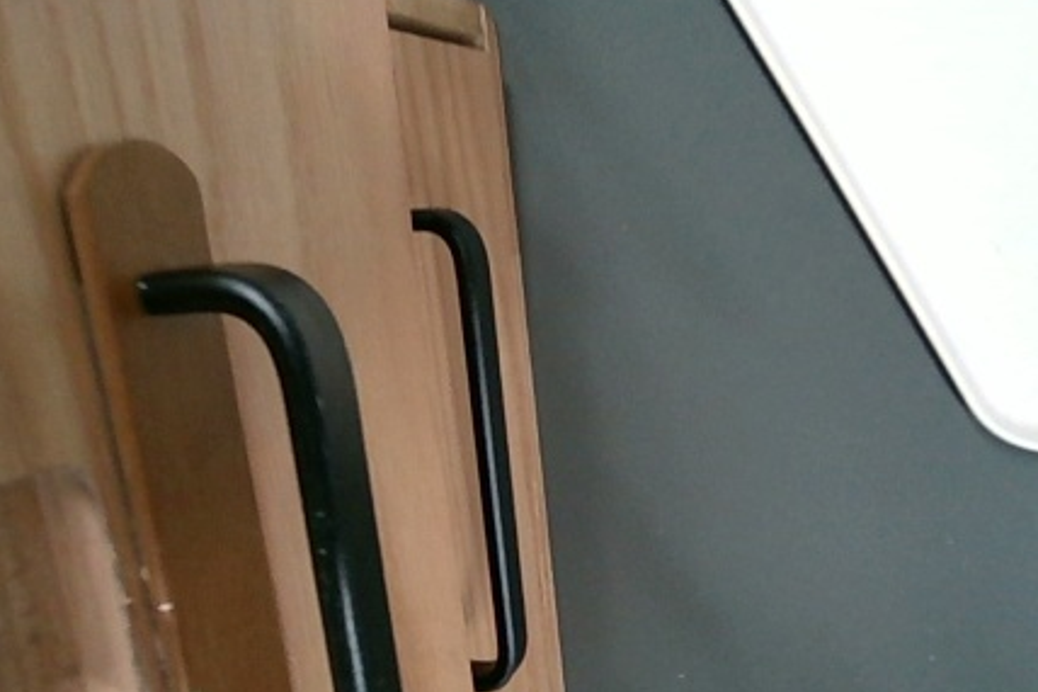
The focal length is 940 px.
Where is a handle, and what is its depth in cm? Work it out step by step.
Location: (476, 290)
Edges: (446, 210), (508, 680)
Size in the image = √((508 − 446)² + (680 − 210)²) = 474 px
Real size ≈ 16.1 cm
Depth = focal length × real size ÷ size in the image = 940 × 16.1 ÷ 474 = 31.9 cm
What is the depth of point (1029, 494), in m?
0.378
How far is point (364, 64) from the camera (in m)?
0.256
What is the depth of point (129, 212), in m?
0.158
